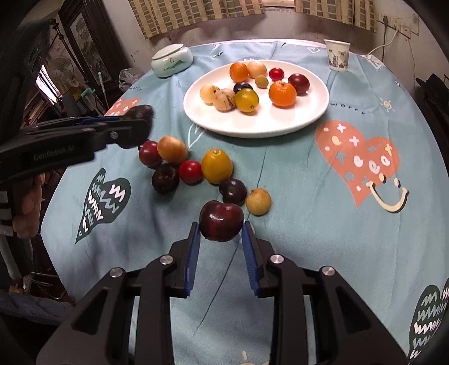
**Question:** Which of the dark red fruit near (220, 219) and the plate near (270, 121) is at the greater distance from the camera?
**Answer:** plate

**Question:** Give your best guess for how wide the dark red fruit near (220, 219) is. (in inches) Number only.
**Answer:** 1.2

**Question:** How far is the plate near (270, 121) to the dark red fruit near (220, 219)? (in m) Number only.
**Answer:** 0.190

